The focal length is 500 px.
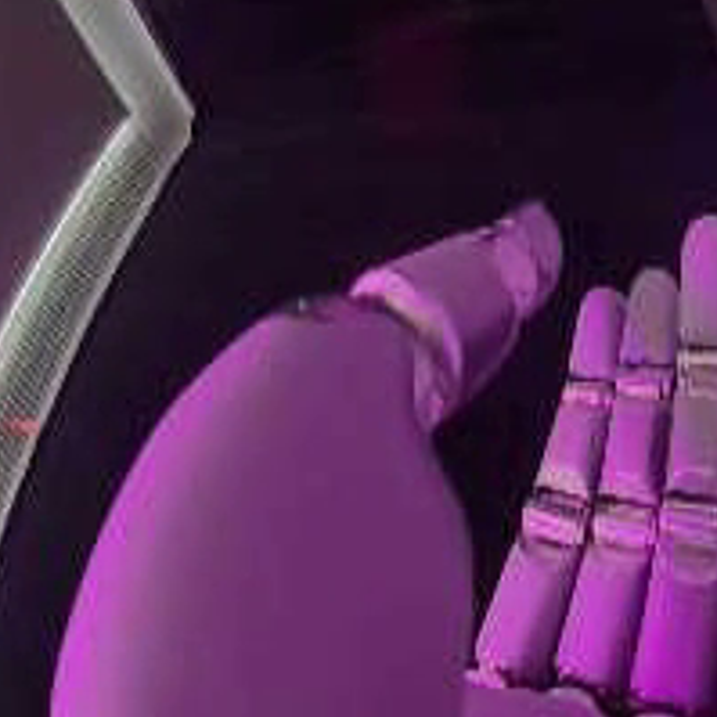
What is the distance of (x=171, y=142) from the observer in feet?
5.954

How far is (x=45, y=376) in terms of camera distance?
135.5 centimetres

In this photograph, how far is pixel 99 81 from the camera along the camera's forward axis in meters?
1.624

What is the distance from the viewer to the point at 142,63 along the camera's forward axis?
1755 mm

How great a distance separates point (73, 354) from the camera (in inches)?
56.89

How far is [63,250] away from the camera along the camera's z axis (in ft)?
4.776
